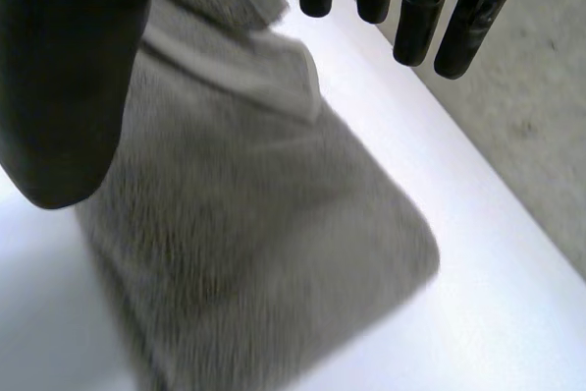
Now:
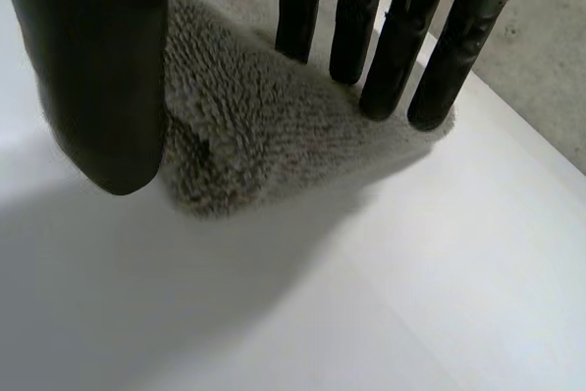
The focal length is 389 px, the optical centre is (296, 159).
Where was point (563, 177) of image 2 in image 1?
[561, 285]
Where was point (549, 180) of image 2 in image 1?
[544, 289]
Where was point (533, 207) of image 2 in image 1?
[521, 323]
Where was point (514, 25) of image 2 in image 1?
[531, 121]
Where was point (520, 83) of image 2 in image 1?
[531, 178]
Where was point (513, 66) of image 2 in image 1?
[526, 161]
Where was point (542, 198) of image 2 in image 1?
[533, 312]
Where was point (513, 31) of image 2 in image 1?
[529, 127]
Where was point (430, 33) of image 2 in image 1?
[448, 114]
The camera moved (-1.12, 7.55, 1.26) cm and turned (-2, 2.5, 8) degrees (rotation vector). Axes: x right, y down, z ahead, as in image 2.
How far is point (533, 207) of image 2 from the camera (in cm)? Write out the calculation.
In image 1: (521, 323)
Lens distortion: small
With the camera's turn undone = (521, 323) rotated by (2, -2.5, -8) degrees = (515, 273)
Shift in y = 273 - 207 = 66 px
Pixels from centre = 273 - 159 = 114 px
Depth = (focal length * move down - pixels from centre * move ahead) / shift = (389 * 7.55 - 114 * 1.26) / 66 = (2936.95 - 143.64) / 66 = 2793.31 / 66 = 42.3 cm
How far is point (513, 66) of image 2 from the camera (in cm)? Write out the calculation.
In image 1: (526, 161)
Lens distortion: small
With the camera's turn undone = (526, 161) rotated by (2, -2.5, -8) degrees = (501, 117)
Shift in y = 117 - 66 = 51 px
Pixels from centre = 117 - 159 = -42 px
Depth = (focal length * move down - pixels from centre * move ahead) / shift = (389 * 7.55 - (-42) * 1.26) / 51 = (2936.95 - (-52.92)) / 51 = 2989.87 / 51 = 58.6 cm
